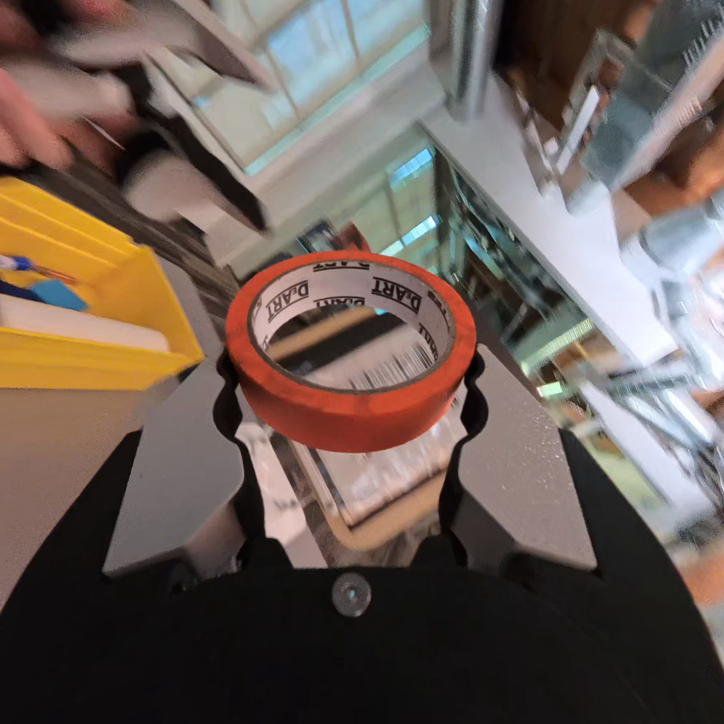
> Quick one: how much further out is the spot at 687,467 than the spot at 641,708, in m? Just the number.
3.17
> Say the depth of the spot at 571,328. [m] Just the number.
3.87
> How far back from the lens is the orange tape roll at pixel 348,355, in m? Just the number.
0.54
